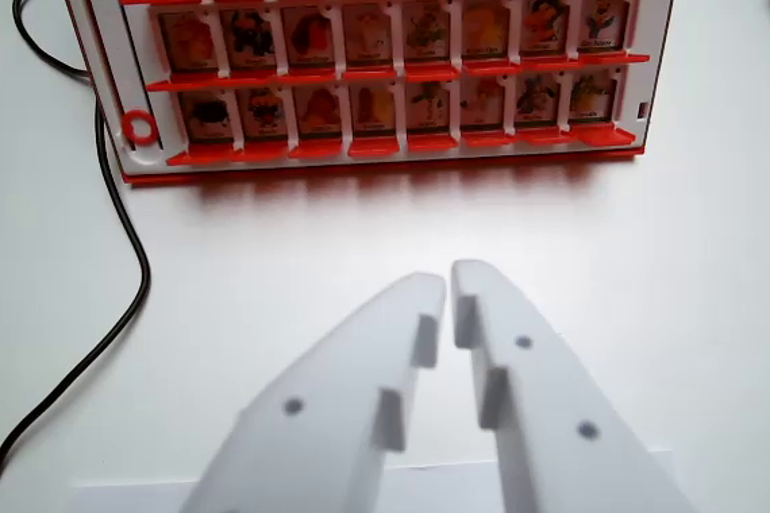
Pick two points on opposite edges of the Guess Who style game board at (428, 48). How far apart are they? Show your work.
True span ≈ 30.6 cm
Edges: (83, 48), (662, 48)
Span in pixels = 662 - 83 = 579 px
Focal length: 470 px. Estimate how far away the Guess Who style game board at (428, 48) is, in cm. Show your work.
Distance = focal length × true span / span in pixels = 470 × 30.6 / 579 = 24.8 cm
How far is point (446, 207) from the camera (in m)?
0.276
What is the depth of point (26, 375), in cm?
24.1
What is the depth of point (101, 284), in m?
0.259
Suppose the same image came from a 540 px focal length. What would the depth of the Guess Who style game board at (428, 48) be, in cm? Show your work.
Distance = focal length × true span / span in pixels = 540 × 30.6 / 579 = 28.5 cm
